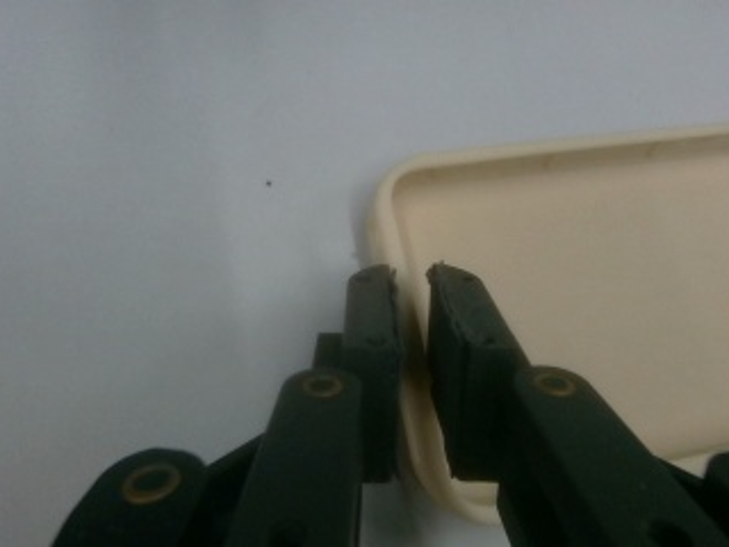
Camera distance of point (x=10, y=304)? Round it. 11 cm.
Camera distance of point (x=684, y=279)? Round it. 12 cm.
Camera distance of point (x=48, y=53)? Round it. 12 cm.
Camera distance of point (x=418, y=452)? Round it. 9 cm.
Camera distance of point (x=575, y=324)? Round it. 10 cm.
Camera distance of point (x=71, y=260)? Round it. 11 cm.
